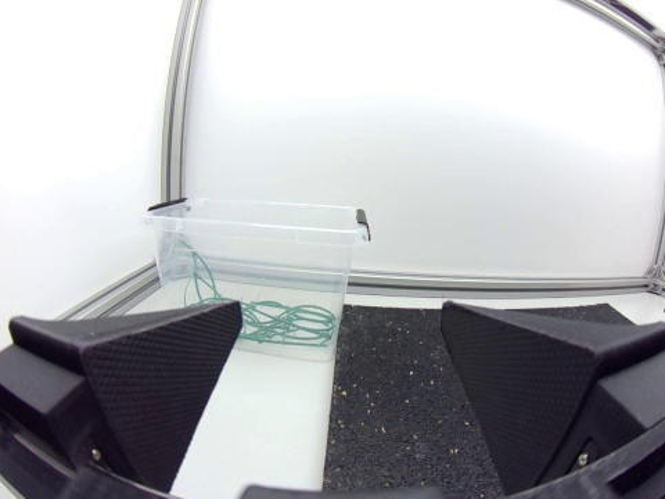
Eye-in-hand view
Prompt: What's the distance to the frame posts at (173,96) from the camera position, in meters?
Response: 0.533 m

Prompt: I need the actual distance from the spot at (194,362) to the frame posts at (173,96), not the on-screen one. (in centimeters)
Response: 64.8 cm

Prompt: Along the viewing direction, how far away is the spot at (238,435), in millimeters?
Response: 252 mm

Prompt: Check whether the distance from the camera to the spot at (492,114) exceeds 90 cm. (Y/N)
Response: N

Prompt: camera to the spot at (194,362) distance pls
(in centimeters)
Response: 6.7 cm

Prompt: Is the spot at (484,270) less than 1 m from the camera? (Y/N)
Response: Y

